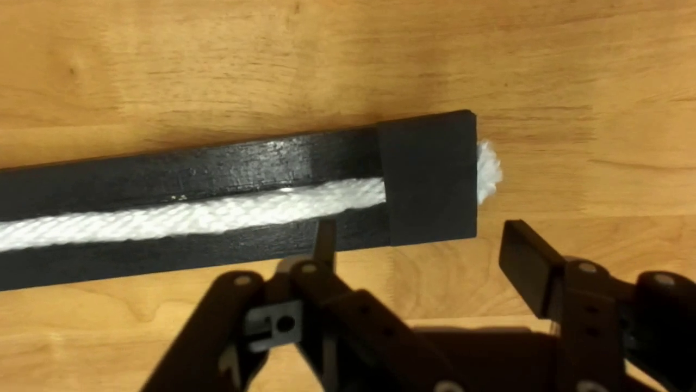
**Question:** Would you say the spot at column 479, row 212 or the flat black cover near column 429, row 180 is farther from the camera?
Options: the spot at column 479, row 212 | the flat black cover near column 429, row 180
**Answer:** the spot at column 479, row 212

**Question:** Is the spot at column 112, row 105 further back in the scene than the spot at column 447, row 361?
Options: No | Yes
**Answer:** Yes

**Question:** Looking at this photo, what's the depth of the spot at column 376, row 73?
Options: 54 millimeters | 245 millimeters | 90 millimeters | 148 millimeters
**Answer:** 245 millimeters

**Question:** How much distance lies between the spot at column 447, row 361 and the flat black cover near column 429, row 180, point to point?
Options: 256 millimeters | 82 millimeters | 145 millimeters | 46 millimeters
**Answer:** 145 millimeters

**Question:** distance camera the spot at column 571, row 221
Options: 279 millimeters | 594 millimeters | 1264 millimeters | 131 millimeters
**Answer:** 279 millimeters

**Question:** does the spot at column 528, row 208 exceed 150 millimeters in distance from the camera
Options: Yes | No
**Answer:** Yes

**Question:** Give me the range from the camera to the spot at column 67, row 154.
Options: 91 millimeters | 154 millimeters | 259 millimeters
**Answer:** 259 millimeters

